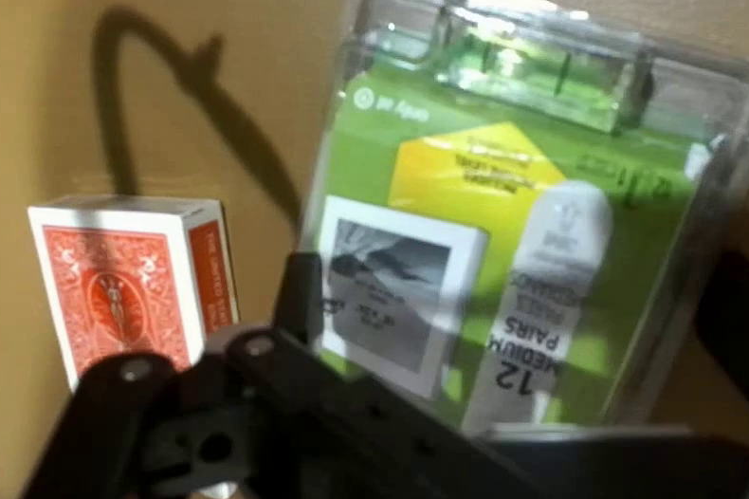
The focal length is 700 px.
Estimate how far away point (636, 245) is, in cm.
14.4
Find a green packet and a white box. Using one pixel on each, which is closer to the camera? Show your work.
Green packet: at (546, 141), depth: about 14.4 cm
White box: at (134, 250), depth: about 20.6 cm
Compare the depths: 14.4 < 20.6
Closer: green packet
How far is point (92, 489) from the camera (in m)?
0.083
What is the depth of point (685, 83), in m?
0.147
